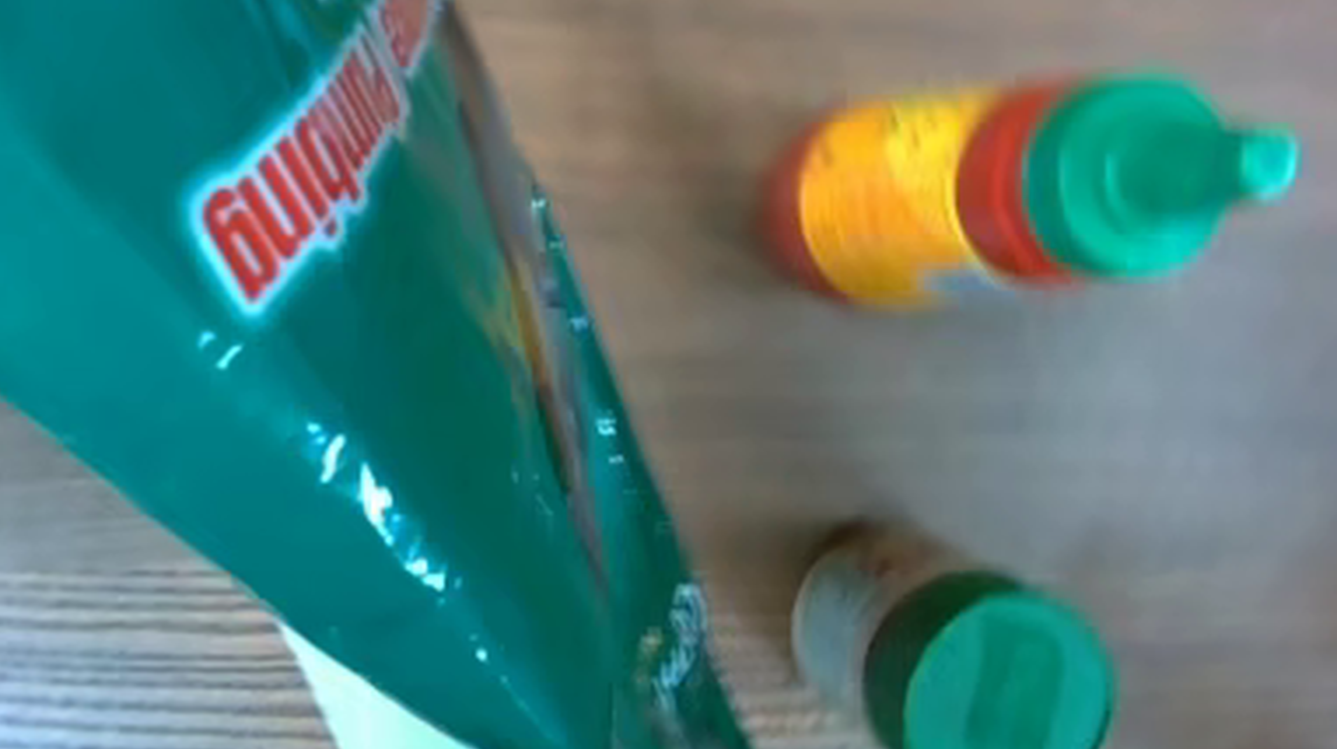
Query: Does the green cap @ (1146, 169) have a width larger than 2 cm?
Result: yes
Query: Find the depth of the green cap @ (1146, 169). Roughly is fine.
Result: 22 cm
